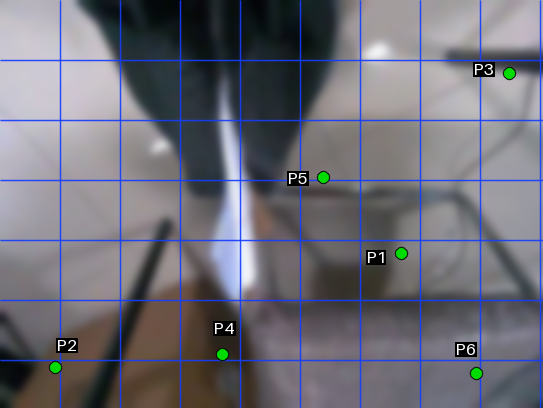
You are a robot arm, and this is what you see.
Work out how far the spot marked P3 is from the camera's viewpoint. 716 mm
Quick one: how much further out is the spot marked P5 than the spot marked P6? 326 mm
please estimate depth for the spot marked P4 859 mm
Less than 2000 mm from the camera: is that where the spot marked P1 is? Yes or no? yes
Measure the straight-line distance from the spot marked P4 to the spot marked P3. 908 mm
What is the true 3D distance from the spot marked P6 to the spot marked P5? 479 mm
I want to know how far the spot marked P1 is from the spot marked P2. 953 mm
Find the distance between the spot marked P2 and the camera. 883 mm
